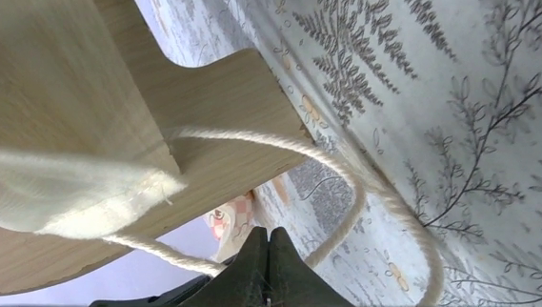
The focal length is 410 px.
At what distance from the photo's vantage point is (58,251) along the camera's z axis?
0.650 feet

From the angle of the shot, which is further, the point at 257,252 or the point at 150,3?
the point at 150,3

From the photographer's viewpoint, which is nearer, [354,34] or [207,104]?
[354,34]

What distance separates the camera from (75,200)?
0.394ft

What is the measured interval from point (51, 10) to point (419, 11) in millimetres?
87

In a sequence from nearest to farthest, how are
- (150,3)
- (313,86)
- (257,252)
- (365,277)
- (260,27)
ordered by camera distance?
(257,252)
(313,86)
(260,27)
(365,277)
(150,3)

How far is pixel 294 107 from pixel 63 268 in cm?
14.7

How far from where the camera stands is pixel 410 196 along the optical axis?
0.515 ft

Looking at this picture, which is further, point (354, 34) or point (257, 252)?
point (354, 34)

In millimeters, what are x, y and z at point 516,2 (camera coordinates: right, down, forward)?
(48, -29, 82)

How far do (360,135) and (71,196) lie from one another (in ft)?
0.367

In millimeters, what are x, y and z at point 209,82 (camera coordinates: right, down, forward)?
(-36, -40, 241)

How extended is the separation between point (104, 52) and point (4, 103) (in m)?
0.027

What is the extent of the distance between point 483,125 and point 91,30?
99 millimetres

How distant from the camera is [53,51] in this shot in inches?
3.84

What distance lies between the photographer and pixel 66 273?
202 millimetres

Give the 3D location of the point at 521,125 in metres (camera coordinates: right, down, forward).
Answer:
(0.057, -0.006, 0.094)

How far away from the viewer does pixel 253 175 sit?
236 millimetres

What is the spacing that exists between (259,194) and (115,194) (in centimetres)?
38.4

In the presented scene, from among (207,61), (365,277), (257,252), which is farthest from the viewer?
(207,61)

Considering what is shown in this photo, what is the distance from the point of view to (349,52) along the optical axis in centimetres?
15.1

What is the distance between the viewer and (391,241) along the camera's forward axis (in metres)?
0.193

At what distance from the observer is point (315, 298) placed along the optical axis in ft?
0.264
